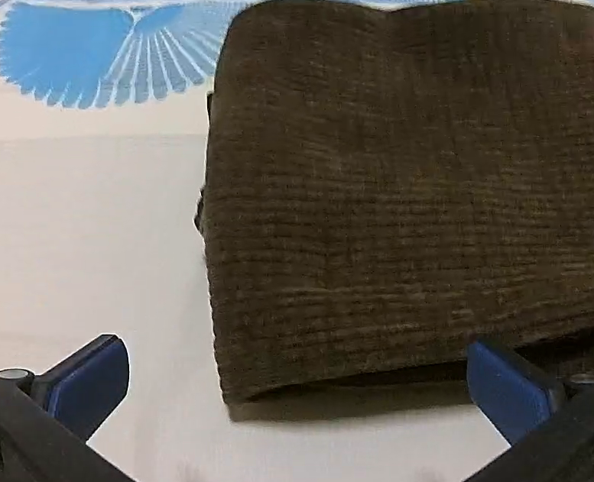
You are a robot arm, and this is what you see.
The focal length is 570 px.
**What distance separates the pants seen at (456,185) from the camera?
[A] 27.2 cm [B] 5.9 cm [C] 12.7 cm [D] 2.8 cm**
A

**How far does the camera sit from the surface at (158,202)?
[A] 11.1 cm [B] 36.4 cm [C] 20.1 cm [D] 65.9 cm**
B

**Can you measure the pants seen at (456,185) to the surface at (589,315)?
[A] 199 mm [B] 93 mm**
B

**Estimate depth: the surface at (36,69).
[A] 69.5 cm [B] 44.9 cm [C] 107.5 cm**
B

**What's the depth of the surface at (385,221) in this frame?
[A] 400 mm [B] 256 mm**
B

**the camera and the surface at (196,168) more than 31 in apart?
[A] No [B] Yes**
A

